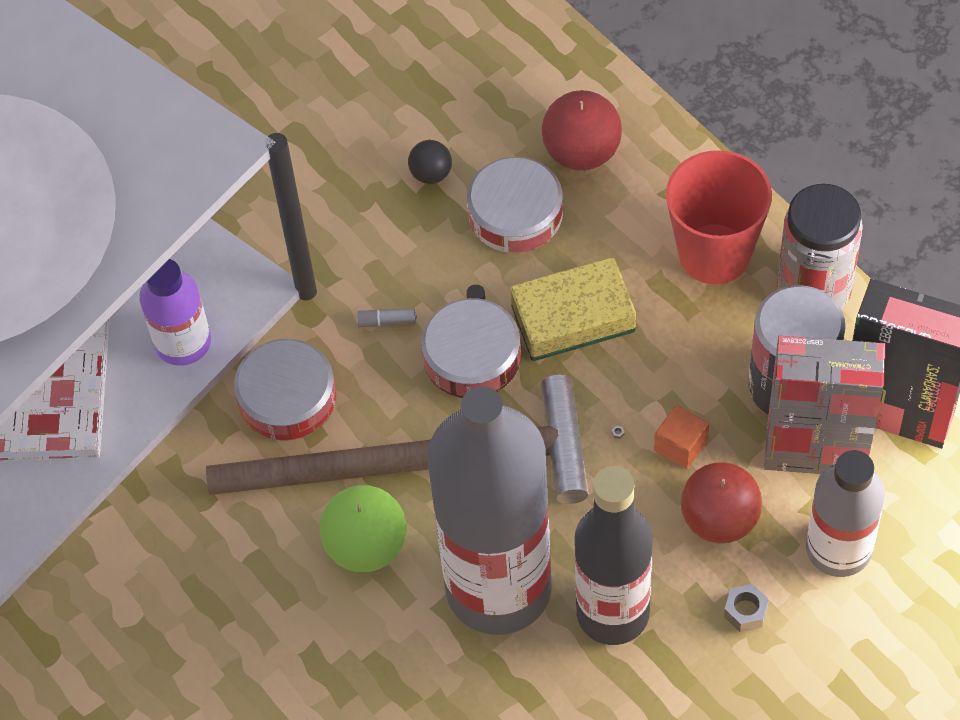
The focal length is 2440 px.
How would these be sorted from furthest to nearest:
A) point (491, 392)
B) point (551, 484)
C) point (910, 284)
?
point (910, 284) > point (551, 484) > point (491, 392)

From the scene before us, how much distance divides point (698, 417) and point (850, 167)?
3.429 ft

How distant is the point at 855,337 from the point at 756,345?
0.297 feet

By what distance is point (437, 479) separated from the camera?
179.7 centimetres

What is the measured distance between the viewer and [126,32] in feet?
7.588

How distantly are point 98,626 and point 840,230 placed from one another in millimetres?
695

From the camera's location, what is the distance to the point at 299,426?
6.779 feet

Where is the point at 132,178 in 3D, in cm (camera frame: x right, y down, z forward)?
(-27.8, -14.5, 194.9)

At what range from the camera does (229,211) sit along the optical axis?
2207 millimetres

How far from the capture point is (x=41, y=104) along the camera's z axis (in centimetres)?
196.2

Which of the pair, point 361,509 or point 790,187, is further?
point 790,187

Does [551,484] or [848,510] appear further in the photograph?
[551,484]

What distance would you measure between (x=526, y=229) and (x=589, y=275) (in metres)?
0.072

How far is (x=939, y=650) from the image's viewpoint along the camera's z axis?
1.966 metres

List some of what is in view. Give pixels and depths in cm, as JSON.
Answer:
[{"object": "bottle", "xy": [491, 514], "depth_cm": 179.7}, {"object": "can", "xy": [515, 204], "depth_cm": 215.5}]

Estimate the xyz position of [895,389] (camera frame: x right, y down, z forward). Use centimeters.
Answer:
(34.1, 2.4, 200.1)

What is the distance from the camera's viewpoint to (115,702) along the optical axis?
6.482 feet

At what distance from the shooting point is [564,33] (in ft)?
7.510
